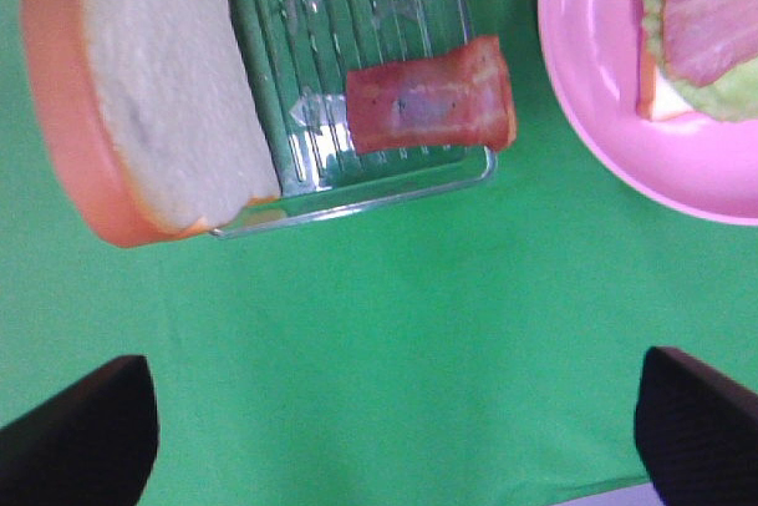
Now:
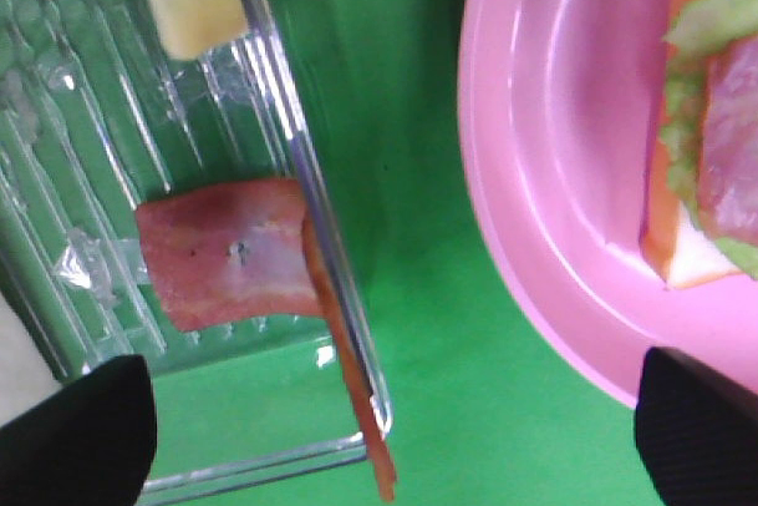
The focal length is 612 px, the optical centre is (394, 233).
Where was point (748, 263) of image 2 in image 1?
[696, 101]
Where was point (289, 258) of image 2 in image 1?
[428, 110]
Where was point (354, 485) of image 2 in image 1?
[450, 281]
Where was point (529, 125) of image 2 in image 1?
[572, 30]
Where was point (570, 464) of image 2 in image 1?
[593, 272]
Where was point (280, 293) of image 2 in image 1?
[420, 134]
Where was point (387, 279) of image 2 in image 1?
hidden
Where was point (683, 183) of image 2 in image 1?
[656, 50]
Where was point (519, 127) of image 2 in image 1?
[567, 29]
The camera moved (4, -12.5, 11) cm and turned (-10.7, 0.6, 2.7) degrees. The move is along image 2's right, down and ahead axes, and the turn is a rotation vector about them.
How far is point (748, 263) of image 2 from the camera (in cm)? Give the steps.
Same point in image 1: (696, 101)
Lens distortion: small
Without the rotation = (696, 101) rotated by (10.7, -0.6, -2.7) degrees = (697, -39)
Shift in y = -39 - 263 = -302 px
Pixels from centre = -39 - 233 = -272 px
Depth = (focal length * move down - pixels from centre * move ahead) / shift = (612 * (-12.5) - (-272) * 11) / (-302) = (-7650 - (-2992)) / (-302) = -4658 / (-302) = 15.4 cm
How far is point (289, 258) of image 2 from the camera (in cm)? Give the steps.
Same point in image 1: (428, 110)
Lens distortion: small
Without the rotation = (428, 110) rotated by (10.7, -0.6, -2.7) degrees = (414, -16)
Shift in y = -16 - 258 = -274 px
Pixels from centre = -16 - 233 = -249 px
Depth = (focal length * move down - pixels from centre * move ahead) / shift = (612 * (-12.5) - (-249) * 11) / (-274) = (-7650 - (-2739)) / (-274) = -4911 / (-274) = 17.9 cm
